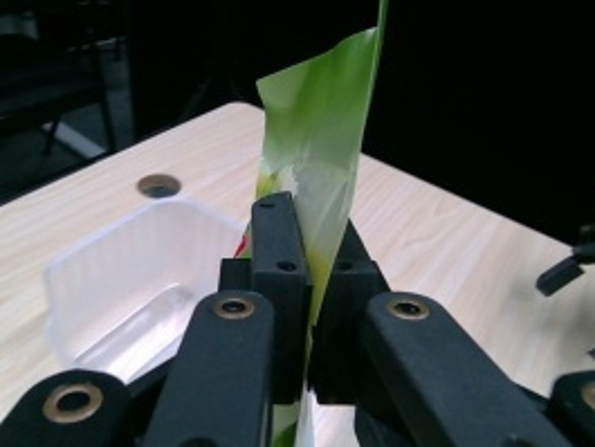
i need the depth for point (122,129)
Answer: 1842 millimeters.
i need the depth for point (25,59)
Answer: 1245 millimeters.
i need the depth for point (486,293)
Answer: 502 millimeters.
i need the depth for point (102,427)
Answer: 53 millimeters.
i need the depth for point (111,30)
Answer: 2390 millimeters.
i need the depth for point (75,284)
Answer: 334 millimeters.
